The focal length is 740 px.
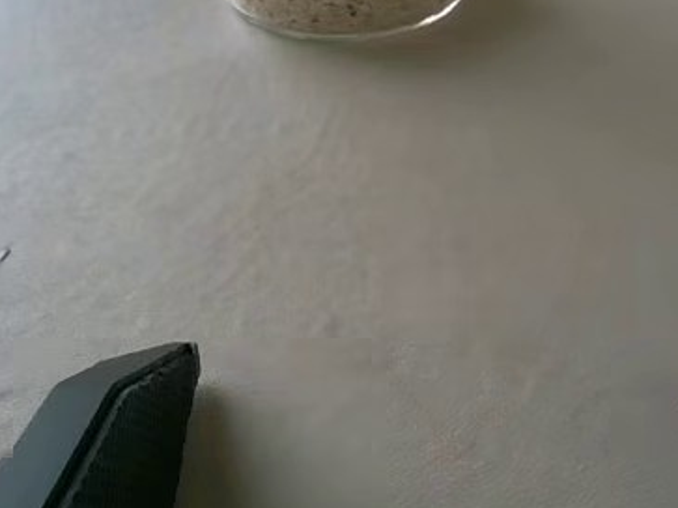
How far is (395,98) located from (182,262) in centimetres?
6.2

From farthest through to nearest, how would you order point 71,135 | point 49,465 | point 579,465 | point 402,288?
point 71,135
point 402,288
point 579,465
point 49,465

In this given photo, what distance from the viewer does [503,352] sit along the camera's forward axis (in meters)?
0.11

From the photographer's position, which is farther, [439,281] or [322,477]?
[439,281]

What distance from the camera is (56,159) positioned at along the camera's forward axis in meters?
0.14

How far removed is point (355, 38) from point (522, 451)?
111 mm

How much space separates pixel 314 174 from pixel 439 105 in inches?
1.36

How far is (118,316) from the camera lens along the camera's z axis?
0.12m

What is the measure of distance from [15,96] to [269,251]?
2.82 inches

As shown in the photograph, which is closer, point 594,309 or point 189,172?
point 594,309

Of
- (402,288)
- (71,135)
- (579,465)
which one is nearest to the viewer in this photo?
(579,465)

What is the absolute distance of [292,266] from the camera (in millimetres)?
123

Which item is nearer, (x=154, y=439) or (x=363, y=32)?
(x=154, y=439)

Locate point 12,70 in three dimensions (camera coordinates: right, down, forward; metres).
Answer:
(-0.070, -0.039, 0.165)

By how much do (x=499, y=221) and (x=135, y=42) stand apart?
97 mm

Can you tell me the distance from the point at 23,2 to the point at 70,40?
0.02m

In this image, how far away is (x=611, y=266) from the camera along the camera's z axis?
0.12 metres

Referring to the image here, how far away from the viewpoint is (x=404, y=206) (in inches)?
5.25

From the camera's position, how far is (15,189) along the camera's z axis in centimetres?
13.6

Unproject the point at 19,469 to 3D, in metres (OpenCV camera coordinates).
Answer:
(-0.029, 0.020, 0.066)

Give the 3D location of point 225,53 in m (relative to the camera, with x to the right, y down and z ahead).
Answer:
(-0.025, -0.045, 0.171)

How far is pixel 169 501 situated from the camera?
0.09 meters

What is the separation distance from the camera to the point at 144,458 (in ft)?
0.26
